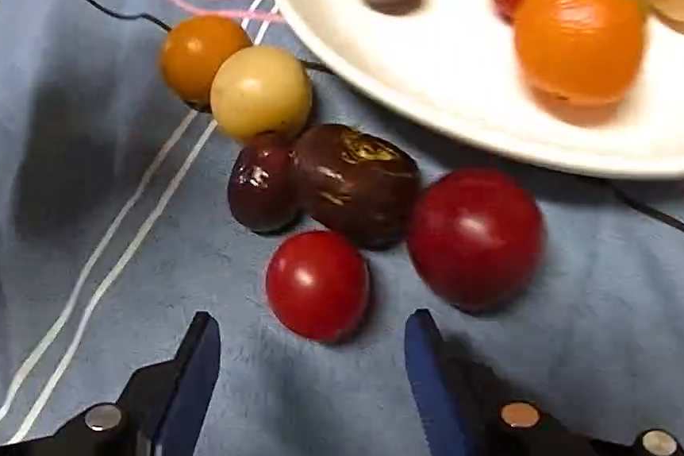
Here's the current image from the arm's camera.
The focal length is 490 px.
What's the small bright red fruit seen at 317,274's width? Answer in a sentence.

My estimate is 1.1 inches.

Please tell me the depth of the big orange seen at 578,30 as seen from the camera. Tell me briefly.

About 4.7 inches.

Camera distance of the small bright red fruit seen at 317,274? Answer in a sentence.

I'd say 5.1 inches.

Tell me how far it is between the small bright red fruit seen at 317,274 and the big orange seen at 578,30. Tell me briefly.

Just about 4.0 inches.

